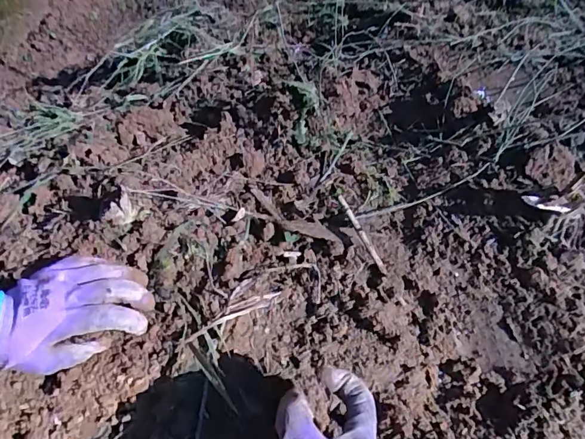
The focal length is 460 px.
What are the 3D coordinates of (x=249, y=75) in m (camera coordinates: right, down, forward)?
(-0.066, -0.219, 0.695)

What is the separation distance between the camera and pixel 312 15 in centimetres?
95.5

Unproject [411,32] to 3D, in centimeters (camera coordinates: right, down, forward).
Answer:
(18.9, -29.7, 72.7)

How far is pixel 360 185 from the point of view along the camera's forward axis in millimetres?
577

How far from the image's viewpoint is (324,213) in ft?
1.839

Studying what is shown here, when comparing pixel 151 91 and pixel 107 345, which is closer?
pixel 107 345

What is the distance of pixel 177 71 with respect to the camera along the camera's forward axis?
71.8cm

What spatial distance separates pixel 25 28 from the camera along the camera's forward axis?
96.6cm

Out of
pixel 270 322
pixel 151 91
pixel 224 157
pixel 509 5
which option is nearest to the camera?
pixel 270 322

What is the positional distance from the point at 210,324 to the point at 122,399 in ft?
0.326

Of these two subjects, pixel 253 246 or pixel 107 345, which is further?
pixel 253 246

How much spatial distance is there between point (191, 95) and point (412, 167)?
0.346 metres

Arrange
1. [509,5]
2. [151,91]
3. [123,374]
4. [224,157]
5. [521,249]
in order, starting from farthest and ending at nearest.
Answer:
[509,5] > [151,91] > [224,157] > [521,249] > [123,374]

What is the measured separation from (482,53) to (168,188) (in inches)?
21.01

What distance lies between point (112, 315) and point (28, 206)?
20.4cm

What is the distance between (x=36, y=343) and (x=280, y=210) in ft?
0.942

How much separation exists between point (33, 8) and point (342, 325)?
0.929m

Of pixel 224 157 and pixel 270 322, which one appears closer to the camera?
pixel 270 322

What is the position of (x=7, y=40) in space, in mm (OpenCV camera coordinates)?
(-603, -379, 968)

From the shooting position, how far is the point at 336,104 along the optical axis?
642 mm

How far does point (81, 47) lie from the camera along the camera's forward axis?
1.027m

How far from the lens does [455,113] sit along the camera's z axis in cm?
59.4

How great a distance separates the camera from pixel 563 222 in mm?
505
